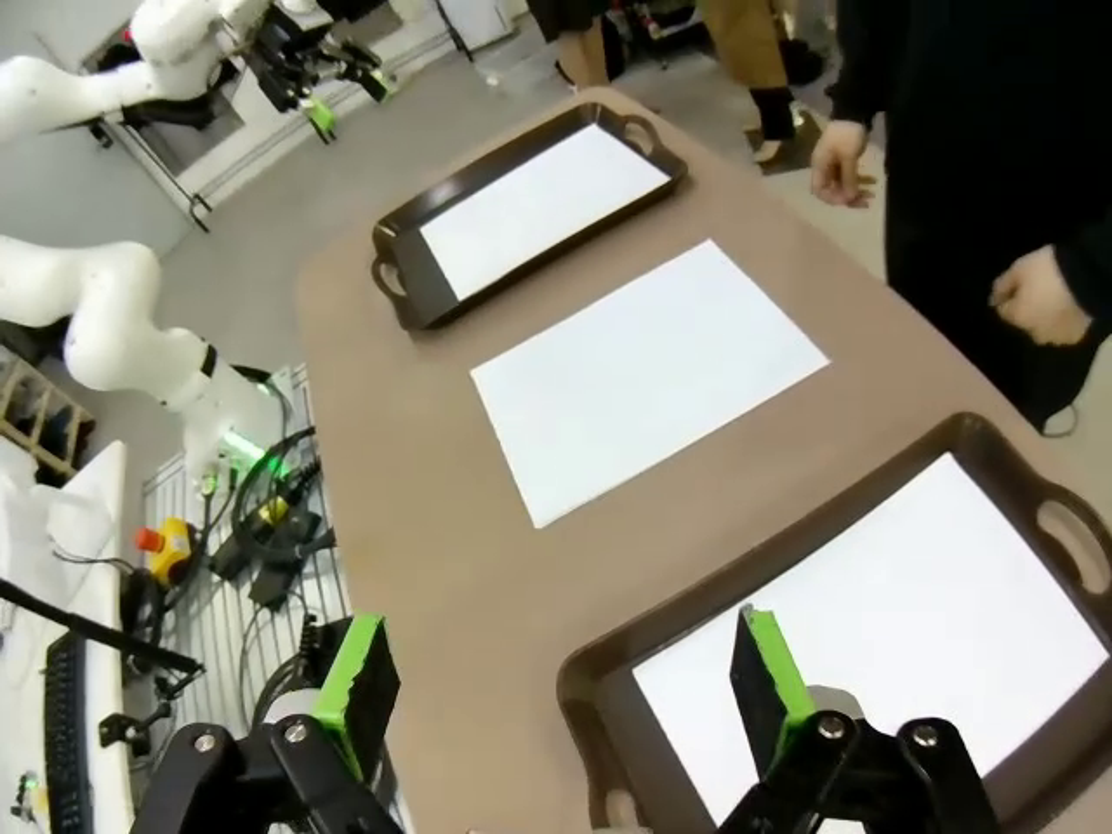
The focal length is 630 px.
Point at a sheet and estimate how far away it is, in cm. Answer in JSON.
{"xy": [685, 348], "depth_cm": 57.4}
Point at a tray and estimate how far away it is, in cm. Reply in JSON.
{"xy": [628, 754], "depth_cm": 40.1}
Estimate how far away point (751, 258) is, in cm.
60.8
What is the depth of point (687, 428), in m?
0.528
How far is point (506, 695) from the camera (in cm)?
45.9
